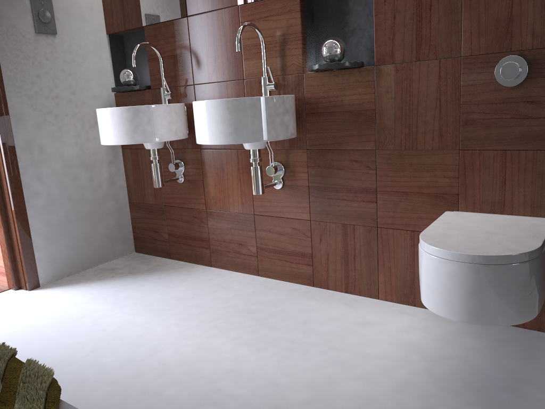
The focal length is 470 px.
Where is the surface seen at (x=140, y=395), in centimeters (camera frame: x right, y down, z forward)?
(-40, 58, 143)

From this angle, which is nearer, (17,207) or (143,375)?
(143,375)

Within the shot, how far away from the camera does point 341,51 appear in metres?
1.82

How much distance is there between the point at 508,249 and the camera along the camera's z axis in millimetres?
1210

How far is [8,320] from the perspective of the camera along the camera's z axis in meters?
2.03

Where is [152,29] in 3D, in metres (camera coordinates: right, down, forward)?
(-0.61, -0.90, 2.42)

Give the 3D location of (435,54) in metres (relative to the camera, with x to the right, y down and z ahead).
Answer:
(0.57, -0.53, 1.66)

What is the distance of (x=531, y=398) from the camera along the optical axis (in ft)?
4.28

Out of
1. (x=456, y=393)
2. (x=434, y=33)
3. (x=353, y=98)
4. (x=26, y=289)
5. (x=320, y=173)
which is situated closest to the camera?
(x=456, y=393)

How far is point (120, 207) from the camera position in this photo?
9.12 feet

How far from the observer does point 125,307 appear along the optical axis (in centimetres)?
210

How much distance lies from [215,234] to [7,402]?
183 centimetres

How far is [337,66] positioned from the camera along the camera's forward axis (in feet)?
5.85

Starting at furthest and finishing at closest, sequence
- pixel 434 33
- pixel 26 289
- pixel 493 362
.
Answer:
pixel 26 289 → pixel 434 33 → pixel 493 362

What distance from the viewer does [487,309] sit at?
1217mm

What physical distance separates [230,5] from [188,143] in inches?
27.9

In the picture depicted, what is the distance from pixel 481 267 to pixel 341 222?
2.83 ft

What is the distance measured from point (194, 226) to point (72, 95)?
940 mm

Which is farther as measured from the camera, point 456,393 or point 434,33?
point 434,33

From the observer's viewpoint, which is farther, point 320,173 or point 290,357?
point 320,173

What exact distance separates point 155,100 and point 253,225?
86 cm

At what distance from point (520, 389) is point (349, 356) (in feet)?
1.66

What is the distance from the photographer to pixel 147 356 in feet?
5.47
